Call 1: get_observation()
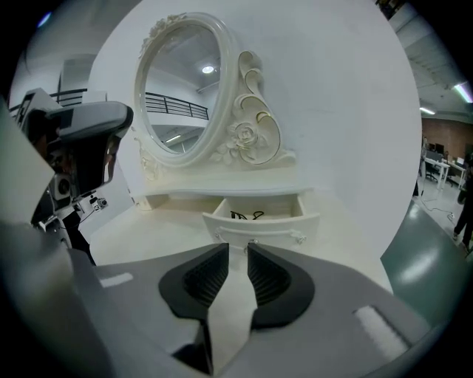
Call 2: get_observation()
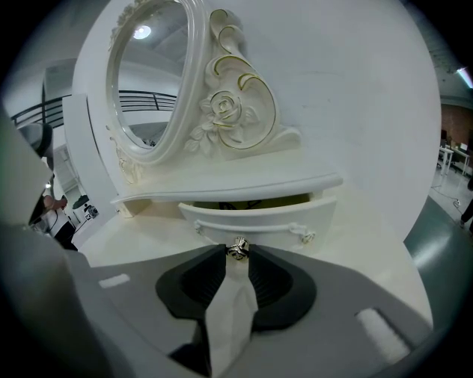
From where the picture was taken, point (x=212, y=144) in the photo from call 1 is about 31.3 centimetres away.
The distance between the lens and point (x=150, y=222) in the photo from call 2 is 27.7 centimetres.
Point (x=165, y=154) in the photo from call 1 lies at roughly 40.2 centimetres from the camera.
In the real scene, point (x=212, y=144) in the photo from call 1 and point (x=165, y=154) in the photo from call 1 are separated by 23.9 centimetres, point to point.
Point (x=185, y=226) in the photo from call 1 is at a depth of 28.3 centimetres.
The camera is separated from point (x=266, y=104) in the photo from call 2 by 15.7 centimetres.
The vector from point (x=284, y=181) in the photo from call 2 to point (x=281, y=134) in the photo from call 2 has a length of 12.8 centimetres.
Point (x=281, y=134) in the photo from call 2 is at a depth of 17.6 centimetres.
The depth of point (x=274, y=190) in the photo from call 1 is 17.7 centimetres.
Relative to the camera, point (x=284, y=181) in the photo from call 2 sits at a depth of 9.0 centimetres.
